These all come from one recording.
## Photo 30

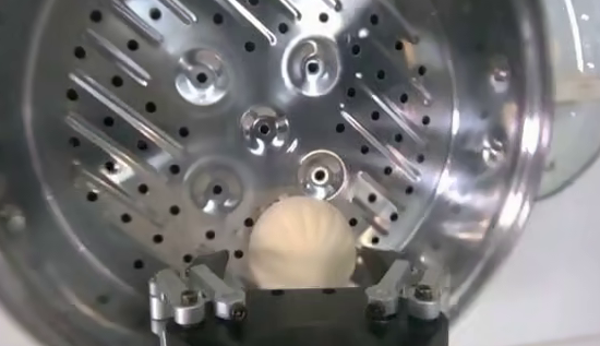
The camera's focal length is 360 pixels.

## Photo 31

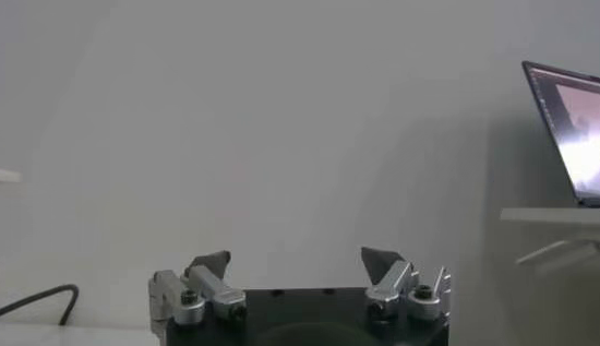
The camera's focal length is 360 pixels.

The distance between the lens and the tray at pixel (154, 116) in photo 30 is 22.3 cm.
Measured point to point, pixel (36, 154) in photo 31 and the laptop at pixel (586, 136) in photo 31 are 80.4 cm apart.
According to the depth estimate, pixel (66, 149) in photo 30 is 21.5 cm from the camera.
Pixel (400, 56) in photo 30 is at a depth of 25.4 cm.
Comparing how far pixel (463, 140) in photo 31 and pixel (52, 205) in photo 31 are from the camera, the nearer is pixel (52, 205) in photo 31.
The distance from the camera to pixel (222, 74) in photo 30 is 22.7 cm.
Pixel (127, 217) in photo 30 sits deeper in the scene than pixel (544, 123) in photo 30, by 3.4 cm.
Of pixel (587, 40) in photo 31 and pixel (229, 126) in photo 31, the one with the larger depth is pixel (587, 40) in photo 31.
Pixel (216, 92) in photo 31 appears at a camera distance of 54.5 cm.
